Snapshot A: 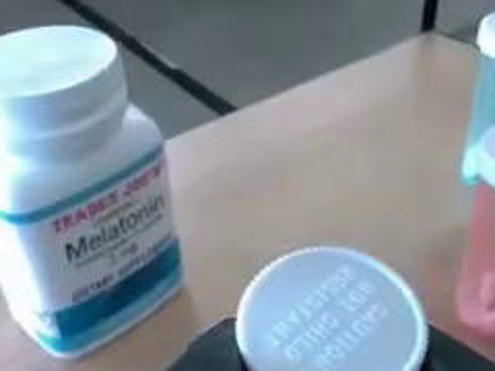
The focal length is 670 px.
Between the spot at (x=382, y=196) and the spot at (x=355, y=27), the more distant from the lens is the spot at (x=355, y=27).
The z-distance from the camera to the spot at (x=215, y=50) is 99.2 inches.
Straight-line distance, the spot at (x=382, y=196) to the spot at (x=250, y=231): 2.1 inches.
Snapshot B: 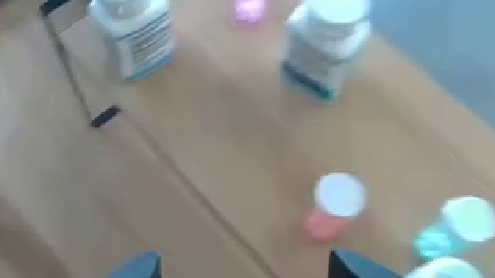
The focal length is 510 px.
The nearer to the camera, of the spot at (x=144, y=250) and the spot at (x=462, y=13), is the spot at (x=144, y=250).
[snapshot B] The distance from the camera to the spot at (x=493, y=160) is 14.9 inches.
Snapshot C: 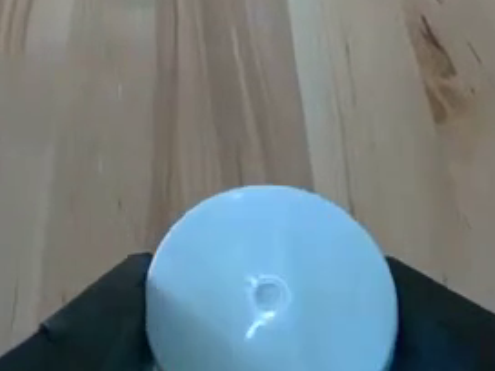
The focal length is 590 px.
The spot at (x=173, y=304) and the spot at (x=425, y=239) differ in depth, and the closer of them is the spot at (x=173, y=304).
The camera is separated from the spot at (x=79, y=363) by 2.6 inches.
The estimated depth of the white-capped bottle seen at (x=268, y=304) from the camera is 3.5 inches.
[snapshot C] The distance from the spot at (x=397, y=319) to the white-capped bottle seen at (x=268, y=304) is 0.8 inches.
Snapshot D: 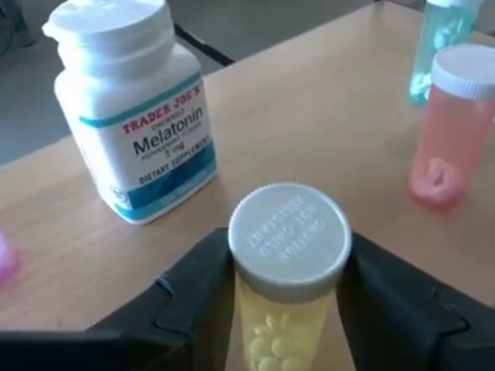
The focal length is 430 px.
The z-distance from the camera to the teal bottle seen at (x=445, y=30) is 7.9 inches.
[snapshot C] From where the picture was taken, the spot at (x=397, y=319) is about 3.5 inches away.
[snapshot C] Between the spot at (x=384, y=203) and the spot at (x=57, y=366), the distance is 5.7 inches.
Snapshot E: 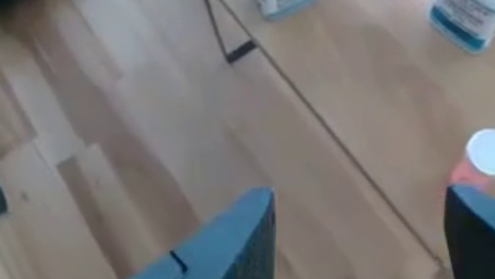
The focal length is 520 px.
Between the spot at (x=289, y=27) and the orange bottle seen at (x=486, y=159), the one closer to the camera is the orange bottle seen at (x=486, y=159).
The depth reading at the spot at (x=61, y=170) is 20.7 inches.
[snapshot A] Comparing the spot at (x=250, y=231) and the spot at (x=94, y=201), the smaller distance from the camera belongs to the spot at (x=94, y=201).
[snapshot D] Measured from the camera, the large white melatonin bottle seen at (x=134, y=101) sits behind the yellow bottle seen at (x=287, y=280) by 2.1 inches.
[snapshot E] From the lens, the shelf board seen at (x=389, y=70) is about 13.9 inches away.
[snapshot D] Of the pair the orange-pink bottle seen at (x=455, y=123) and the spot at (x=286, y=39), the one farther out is the spot at (x=286, y=39).
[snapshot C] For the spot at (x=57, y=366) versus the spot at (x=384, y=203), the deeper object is the spot at (x=384, y=203).
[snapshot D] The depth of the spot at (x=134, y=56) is 5.3 inches.
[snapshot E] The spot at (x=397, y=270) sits 17.6 inches from the camera.
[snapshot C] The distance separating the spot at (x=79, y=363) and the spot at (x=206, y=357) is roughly 1.0 inches.
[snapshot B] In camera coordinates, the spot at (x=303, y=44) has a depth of 13.8 inches.
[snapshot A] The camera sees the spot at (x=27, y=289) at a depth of 7.0 inches.
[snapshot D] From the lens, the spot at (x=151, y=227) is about 7.1 inches away.
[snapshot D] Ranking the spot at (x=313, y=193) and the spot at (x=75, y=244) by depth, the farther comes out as the spot at (x=75, y=244).
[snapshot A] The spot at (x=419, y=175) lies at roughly 10.2 inches from the camera.
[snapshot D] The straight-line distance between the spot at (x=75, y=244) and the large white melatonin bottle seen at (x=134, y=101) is 2.8 inches.
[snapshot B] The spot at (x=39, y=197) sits 19.5 inches from the camera.
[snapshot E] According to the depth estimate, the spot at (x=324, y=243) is 18.3 inches from the camera.
